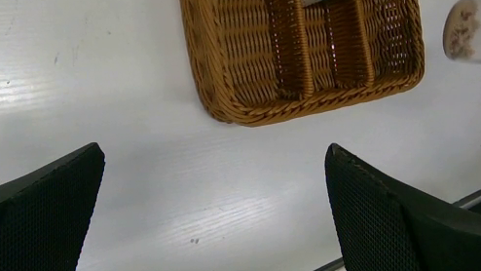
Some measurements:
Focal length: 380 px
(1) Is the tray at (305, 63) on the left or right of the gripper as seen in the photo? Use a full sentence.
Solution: In the photo, the tray at (305, 63) is found to the right of the gripper.
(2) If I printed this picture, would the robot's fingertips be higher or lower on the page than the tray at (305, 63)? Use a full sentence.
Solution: The robot's fingertips are lower in the picture.
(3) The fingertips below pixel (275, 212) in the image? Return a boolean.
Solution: False.
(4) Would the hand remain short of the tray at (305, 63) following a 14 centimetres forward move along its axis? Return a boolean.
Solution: True
